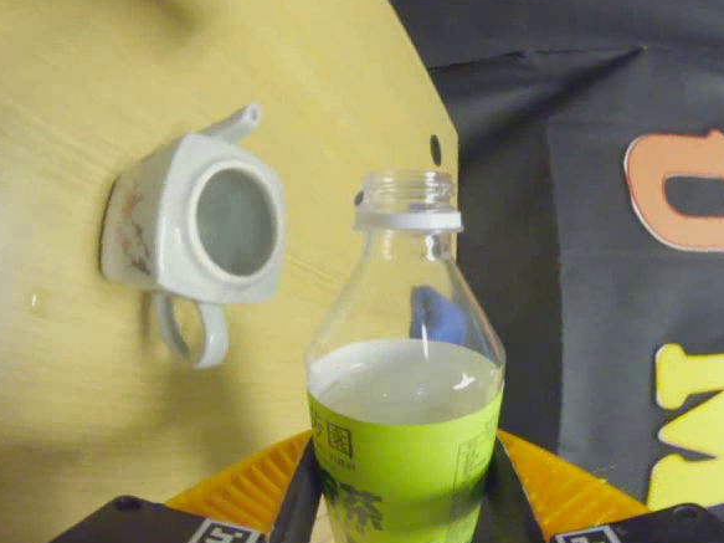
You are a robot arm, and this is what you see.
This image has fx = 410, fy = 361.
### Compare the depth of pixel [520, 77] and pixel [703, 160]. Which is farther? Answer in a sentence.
Ranking pixel [520, 77] and pixel [703, 160] by depth, the farther comes out as pixel [520, 77].

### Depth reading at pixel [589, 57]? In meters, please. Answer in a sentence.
From the viewpoint of this photo, pixel [589, 57] is 0.75 m away.

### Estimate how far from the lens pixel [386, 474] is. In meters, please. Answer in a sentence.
The estimated depth of pixel [386, 474] from the camera is 0.09 m.

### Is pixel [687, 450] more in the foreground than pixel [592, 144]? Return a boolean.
true

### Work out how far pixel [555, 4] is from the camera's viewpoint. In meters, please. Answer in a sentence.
The distance from the camera to pixel [555, 4] is 0.62 m.

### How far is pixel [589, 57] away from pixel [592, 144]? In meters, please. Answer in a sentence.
The distance separating pixel [589, 57] and pixel [592, 144] is roughly 0.34 m.

